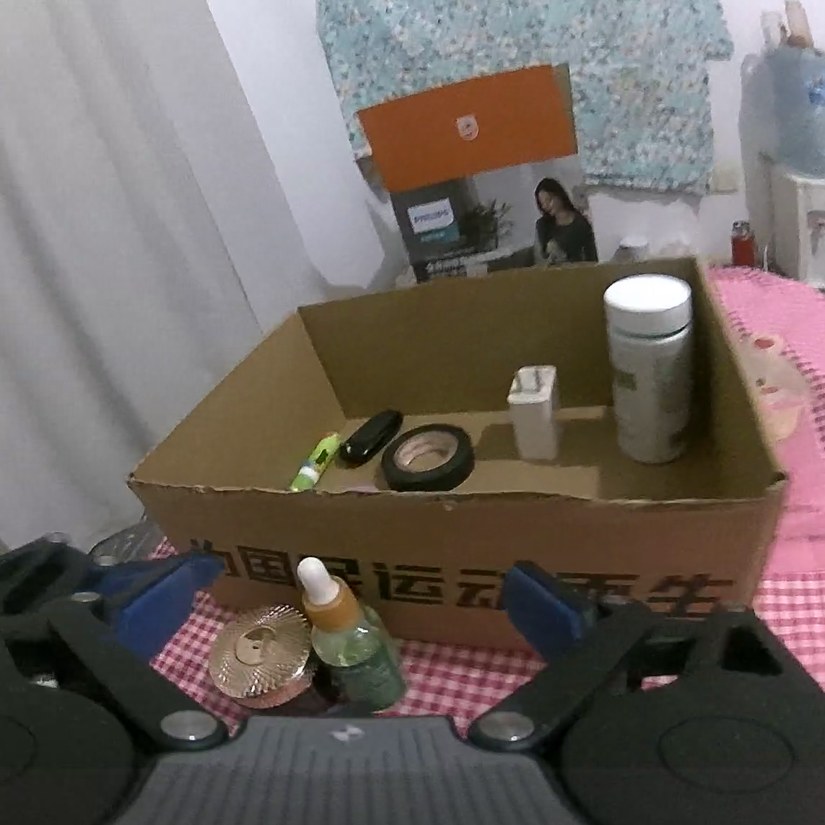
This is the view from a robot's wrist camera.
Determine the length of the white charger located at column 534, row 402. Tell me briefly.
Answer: About 65 mm, I think.
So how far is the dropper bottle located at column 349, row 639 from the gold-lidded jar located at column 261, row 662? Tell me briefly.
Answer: Around 53 mm, point to point.
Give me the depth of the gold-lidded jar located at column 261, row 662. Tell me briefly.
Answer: Roughly 244 mm from the viewpoint.
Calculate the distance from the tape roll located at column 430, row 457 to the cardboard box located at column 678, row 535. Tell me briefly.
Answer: The distance is about 243 mm.
